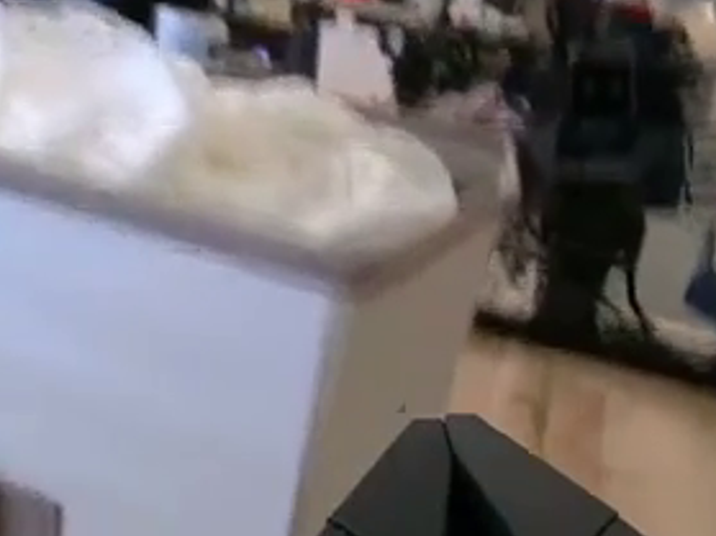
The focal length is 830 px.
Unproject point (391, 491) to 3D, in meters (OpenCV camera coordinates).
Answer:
(0.003, 0.022, 0.079)

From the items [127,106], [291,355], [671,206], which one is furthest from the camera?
[671,206]

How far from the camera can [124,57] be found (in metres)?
0.314

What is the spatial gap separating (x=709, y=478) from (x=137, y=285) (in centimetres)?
47.2

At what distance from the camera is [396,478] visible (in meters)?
0.083

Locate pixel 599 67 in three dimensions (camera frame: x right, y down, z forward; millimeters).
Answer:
(160, -132, 555)

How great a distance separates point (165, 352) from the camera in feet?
0.749

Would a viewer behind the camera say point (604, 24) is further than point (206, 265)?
Yes

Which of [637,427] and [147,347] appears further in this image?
[637,427]

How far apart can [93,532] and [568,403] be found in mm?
447

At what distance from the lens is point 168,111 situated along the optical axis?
290 mm

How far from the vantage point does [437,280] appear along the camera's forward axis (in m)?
0.289

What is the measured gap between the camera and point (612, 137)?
55.5 cm

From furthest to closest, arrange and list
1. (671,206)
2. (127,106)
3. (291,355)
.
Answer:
(671,206)
(127,106)
(291,355)

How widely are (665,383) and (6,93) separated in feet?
1.936

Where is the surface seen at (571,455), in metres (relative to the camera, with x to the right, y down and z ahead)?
(0.143, 0.126, 0.550)

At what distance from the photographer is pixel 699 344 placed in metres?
0.738

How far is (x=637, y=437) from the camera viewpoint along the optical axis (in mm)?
597

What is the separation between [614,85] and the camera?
0.556m

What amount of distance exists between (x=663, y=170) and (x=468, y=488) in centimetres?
50.0

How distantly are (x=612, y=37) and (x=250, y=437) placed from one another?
1.411ft

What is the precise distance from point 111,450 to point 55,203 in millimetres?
73

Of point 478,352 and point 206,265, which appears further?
point 478,352
